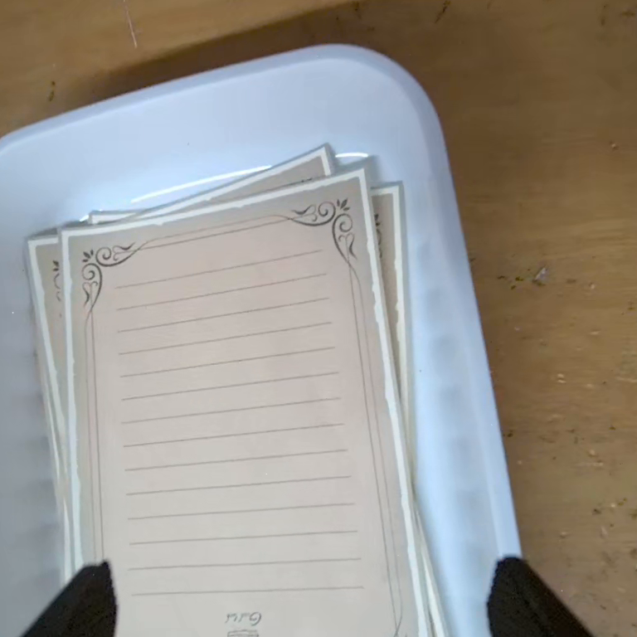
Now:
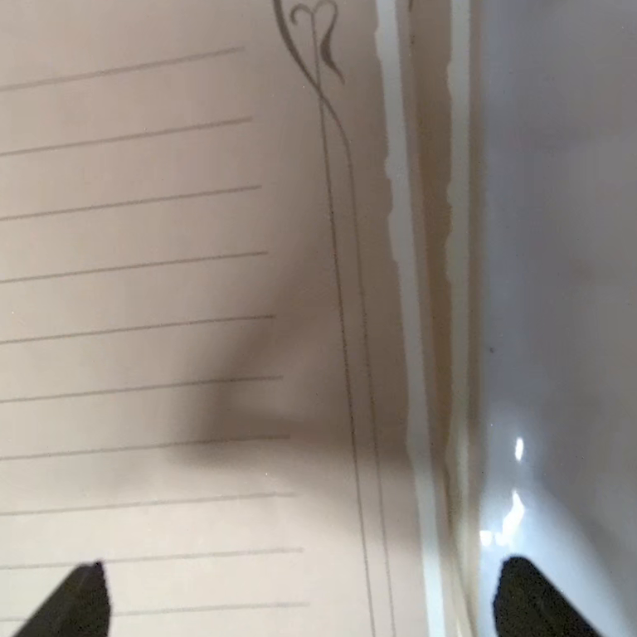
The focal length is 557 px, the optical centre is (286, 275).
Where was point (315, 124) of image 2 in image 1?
[348, 275]
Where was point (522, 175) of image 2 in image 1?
[426, 291]
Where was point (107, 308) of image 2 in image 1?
[270, 347]
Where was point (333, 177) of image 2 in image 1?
[355, 294]
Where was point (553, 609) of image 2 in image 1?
on the gripper
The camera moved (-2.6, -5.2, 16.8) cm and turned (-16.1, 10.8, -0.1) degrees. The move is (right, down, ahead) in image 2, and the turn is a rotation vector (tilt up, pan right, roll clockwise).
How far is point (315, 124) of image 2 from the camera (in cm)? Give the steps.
Match in image 1: (348, 275)
Lens distortion: small, but non-square pixels can throw off triangulation
Depth ≈ 10.2 cm
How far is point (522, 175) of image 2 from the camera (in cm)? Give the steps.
Match in image 1: (426, 291)
Lens distortion: small, but non-square pixels can throw off triangulation
Depth ≈ 10.2 cm
